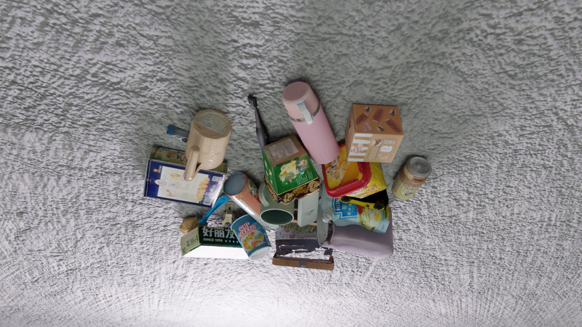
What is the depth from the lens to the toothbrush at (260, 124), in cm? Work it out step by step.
Edge pixels: (251, 94), (265, 145)
Physical size across the line of sight ≈ 11.2 cm
Size in pixels = √((265 - 251)² + (145 - 94)²) = 53 px
Focal length ≈ 420 px
Distance from the camera = focal length × physical size / size in pixels = 420 × 11.2 / 53 = 88.8 cm
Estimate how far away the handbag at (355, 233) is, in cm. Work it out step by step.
Edge pixels: (317, 229), (392, 236)
Physical size across the line of sight ≈ 20.2 cm
Size in pixels = √((392 - 317)² + (236 - 229)²) = 75 px
Distance from the camera = focal length × physical size / size in pixels = 420 × 20.2 / 75 = 113.1 cm
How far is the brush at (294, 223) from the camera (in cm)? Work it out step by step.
Edge pixels: (294, 213), (316, 228)
Physical size across the line of sight ≈ 7.3 cm
Size in pixels = √((316 - 294)² + (228 - 213)²) = 27 px
Distance from the camera = focal length × physical size / size in pixels = 420 × 7.3 / 27 = 113.6 cm
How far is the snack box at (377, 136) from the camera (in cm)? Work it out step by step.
Edge pixels: (374, 104), (374, 162)
Physical size across the line of sight ≈ 11.6 cm
Size in pixels = 162 - 104 = 58 px
Distance from the camera = focal length × physical size / size in pixels = 420 × 11.6 / 58 = 84.0 cm
